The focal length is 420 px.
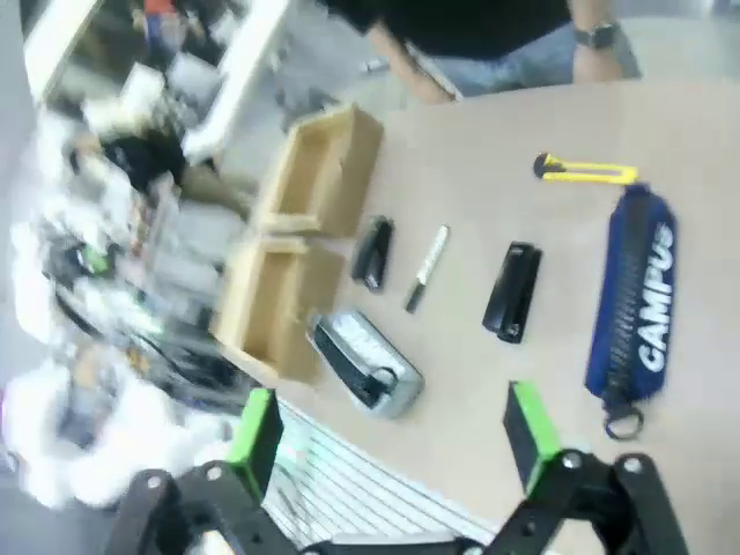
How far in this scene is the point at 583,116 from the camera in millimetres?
482

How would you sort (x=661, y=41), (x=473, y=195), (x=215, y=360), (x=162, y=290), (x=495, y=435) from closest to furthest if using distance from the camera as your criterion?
(x=495, y=435) → (x=473, y=195) → (x=661, y=41) → (x=162, y=290) → (x=215, y=360)

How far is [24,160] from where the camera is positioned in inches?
136.40

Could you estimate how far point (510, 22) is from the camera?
20.83 inches

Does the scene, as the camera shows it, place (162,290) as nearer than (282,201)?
No

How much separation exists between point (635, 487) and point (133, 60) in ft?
18.413

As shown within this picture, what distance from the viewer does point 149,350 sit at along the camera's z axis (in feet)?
7.255

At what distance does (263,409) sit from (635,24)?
172.2cm

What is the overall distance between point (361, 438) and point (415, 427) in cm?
11.5

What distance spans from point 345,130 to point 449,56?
0.242 meters

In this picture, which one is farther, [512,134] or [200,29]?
[200,29]

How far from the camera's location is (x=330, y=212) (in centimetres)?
73.6

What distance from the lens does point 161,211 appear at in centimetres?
221.6

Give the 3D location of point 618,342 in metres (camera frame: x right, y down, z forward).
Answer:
(0.216, 0.050, 0.316)

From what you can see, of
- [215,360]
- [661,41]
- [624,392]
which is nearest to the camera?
[624,392]

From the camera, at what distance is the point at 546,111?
0.528 m

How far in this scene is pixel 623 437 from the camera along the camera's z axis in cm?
35.8

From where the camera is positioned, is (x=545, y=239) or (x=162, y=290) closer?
(x=545, y=239)

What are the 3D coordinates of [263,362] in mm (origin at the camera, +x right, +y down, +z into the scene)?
(-203, 146, 759)

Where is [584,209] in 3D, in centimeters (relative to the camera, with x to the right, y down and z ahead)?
(26.3, -9.2, 45.9)

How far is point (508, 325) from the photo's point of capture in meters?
0.465

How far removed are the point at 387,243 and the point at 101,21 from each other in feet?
17.278

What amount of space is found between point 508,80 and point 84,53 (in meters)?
5.113
